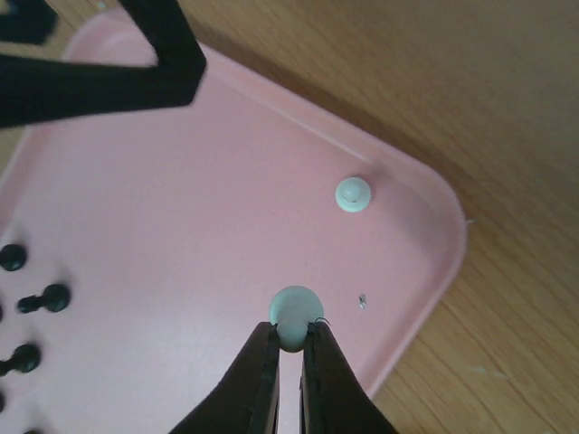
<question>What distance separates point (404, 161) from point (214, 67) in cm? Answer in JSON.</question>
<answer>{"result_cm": 10.3}</answer>
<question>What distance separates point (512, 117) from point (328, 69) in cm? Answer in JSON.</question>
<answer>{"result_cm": 8.4}</answer>
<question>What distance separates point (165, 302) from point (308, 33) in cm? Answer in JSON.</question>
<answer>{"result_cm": 15.4}</answer>
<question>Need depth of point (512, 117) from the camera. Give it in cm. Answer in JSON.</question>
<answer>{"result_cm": 15.2}</answer>
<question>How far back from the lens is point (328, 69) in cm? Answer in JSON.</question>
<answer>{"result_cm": 17.0}</answer>
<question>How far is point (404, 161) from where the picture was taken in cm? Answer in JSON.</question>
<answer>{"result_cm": 15.0}</answer>
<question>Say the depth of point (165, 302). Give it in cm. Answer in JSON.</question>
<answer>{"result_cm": 18.4}</answer>
